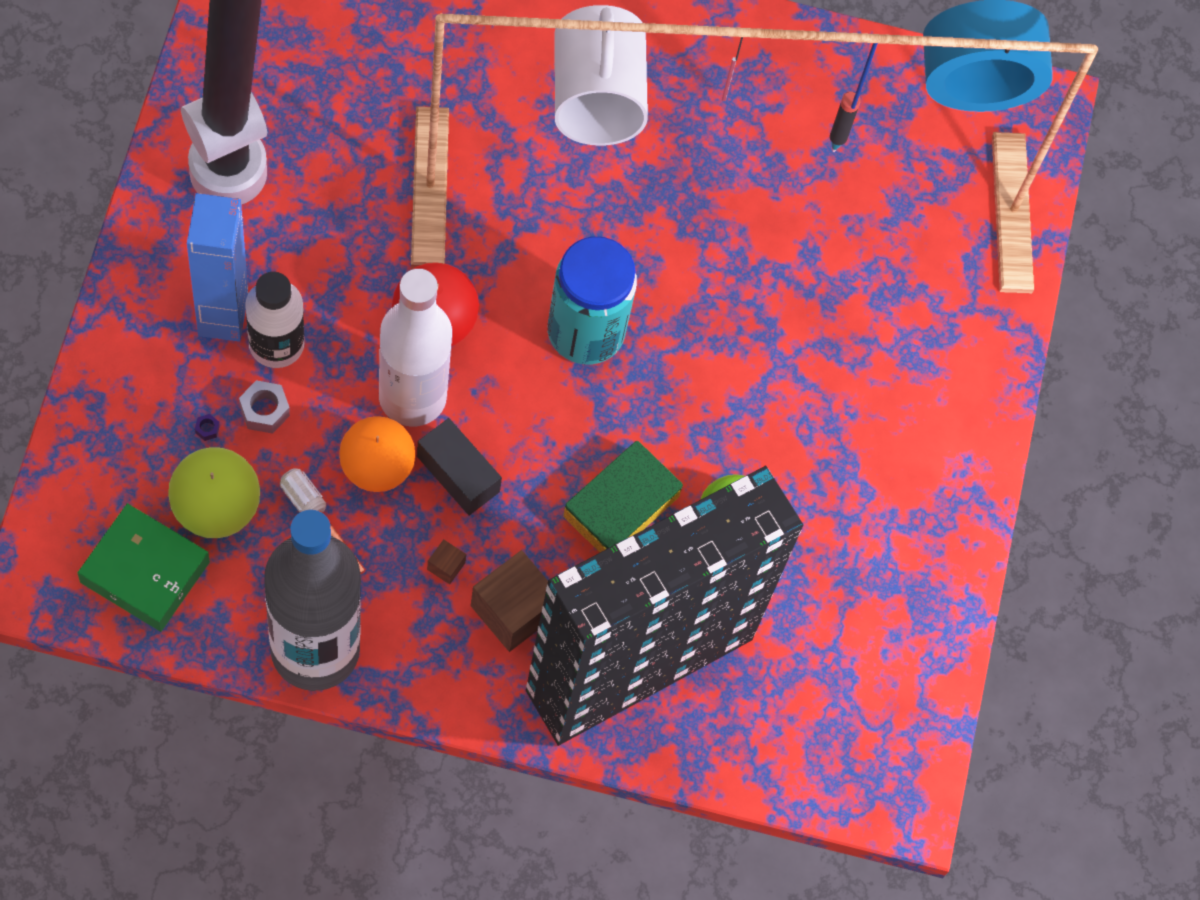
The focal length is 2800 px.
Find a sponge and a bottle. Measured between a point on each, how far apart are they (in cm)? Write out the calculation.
Sponge: pixel (623, 498), depth ≈ 242.7 cm
Bottle: pixel (415, 353), depth ≈ 232.8 cm
Difference across the image ≈ 21.2 cm
Depth difference = 242.7 - 232.8 = 9.9 cm
Distance = √(difference across the image² + depth difference²) = √(21.2² + 9.9²) = 23.4 cm
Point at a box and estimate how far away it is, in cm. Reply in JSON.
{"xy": [659, 604], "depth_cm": 212.1}
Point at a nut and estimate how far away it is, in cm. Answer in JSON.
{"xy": [207, 420], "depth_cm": 244.6}
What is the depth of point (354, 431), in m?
2.40
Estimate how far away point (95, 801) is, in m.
3.19
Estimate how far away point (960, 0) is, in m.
3.67
